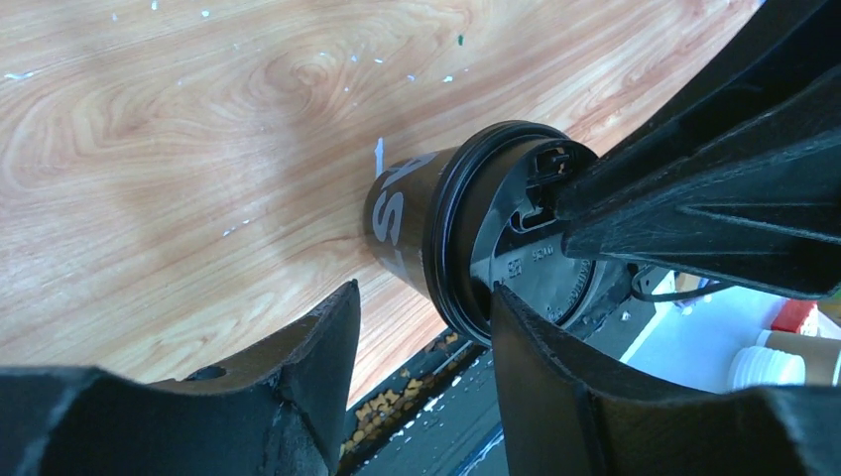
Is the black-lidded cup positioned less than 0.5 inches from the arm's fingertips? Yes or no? no
